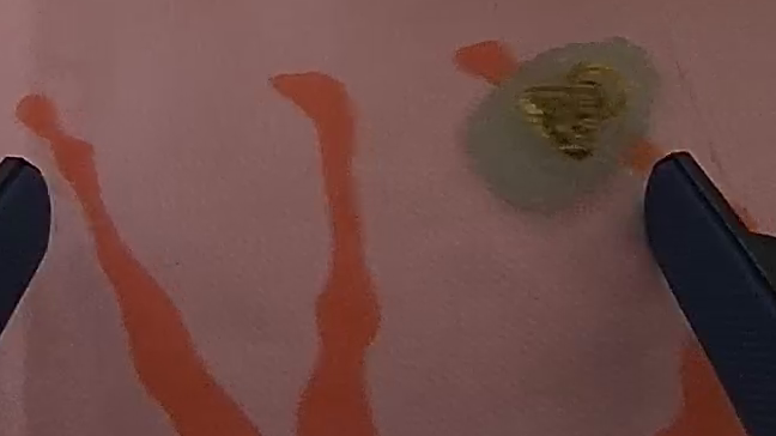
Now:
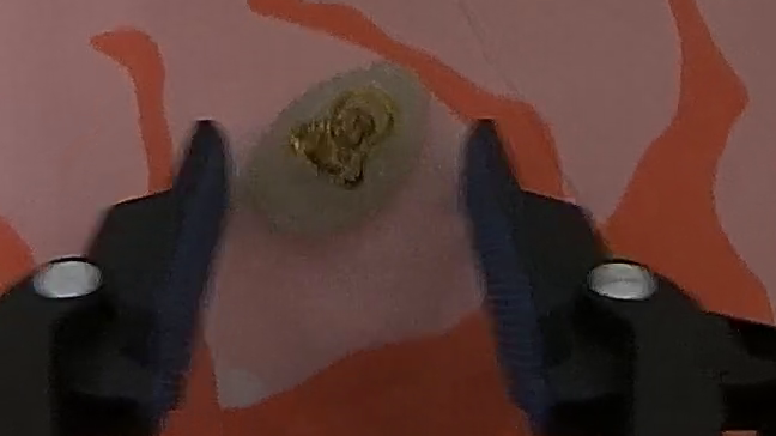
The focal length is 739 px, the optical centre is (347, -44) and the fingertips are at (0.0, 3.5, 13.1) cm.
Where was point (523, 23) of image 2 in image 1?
[740, 112]
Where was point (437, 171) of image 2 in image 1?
[646, 267]
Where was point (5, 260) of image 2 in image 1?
[150, 325]
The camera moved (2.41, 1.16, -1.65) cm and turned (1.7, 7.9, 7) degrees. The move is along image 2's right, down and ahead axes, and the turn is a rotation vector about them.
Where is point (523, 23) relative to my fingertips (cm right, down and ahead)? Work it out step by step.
In image 1: (740, 112)
Lens distortion: too large to triangulate
Depth ≈ 14.7 cm
Right of the camera = (x - centre x) * depth / focal length = (523 - 347) * 14.7 / 739 = 3.5 cm
Down from the camera = (y - centre y) * depth / focal length = (23 - (-44)) * 14.7 / 739 = 1.3 cm
From the fingertips = (right, down, depth) - fingertips = (3.5, 1.3, 14.7) - (0.0, 3.5, 13.1) = (3.5, -2.2, 1.6) cm
Between the fingers? no
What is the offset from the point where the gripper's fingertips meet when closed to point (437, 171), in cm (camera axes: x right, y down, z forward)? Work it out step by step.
In image 1: (646, 267)
Lens distortion: too large to triangulate
Depth ≈ 12.8 cm
Right of the camera ≈ 1.6 cm
Down from the camera ≈ 3.9 cm
From the fingertips = (right, down, depth) - fingertips = (1.6, 3.9, 12.8) - (0.0, 3.5, 13.1) = (1.6, 0.4, -0.3) cm
Between the fingers? yes
